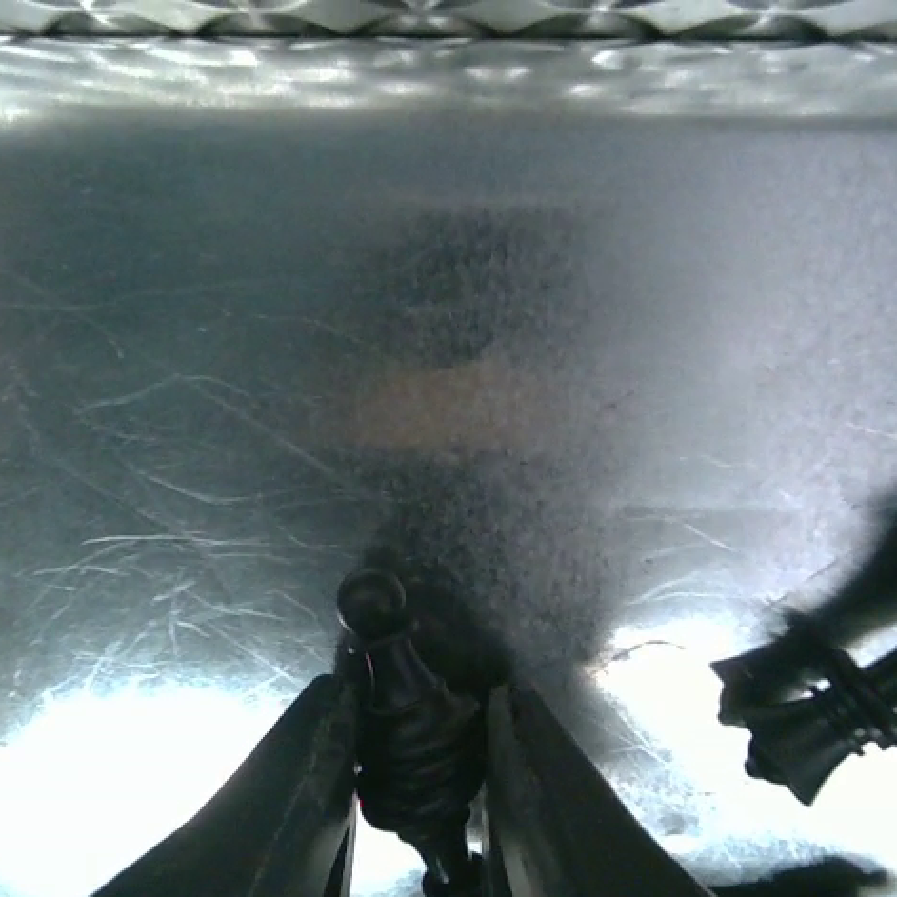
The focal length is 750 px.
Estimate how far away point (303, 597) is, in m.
0.10
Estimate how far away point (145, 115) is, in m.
0.09
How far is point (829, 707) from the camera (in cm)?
8.6
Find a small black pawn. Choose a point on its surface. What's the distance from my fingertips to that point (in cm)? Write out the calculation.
Where the fingertips would meet: at (431, 707), depth ≈ 9.6 cm
Small black pawn: at (423, 732), depth ≈ 7.6 cm
Ahead = object depth - fingertip depth = 7.6 - 9.6 = -2.0 cm
Right of the fingertips ≈ -0.1 cm
Down from the fingertips ≈ -0.4 cm
Total distance = sqrt(ahead^2 + right^2 + down^2) = sqrt((-2.0)^2 + (-0.1)^2 + (-0.4)^2) = 2.0 cm
